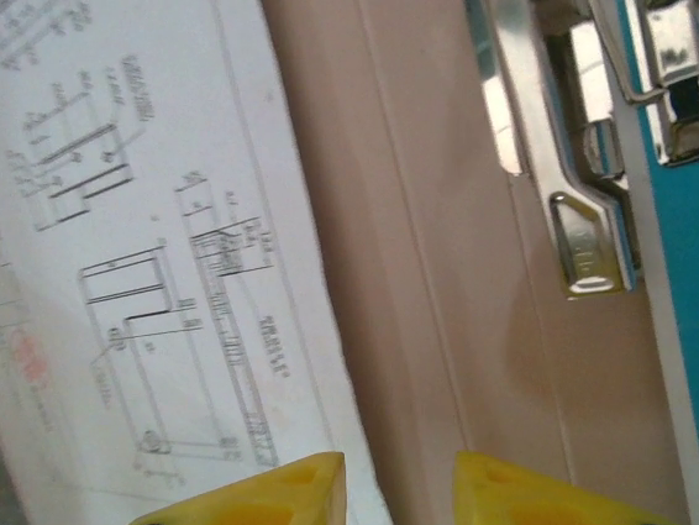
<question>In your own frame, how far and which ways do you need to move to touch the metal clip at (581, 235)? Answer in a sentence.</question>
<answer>Travel 0.03 m to the right, 0.05 m up and 0.00 m forward.</answer>
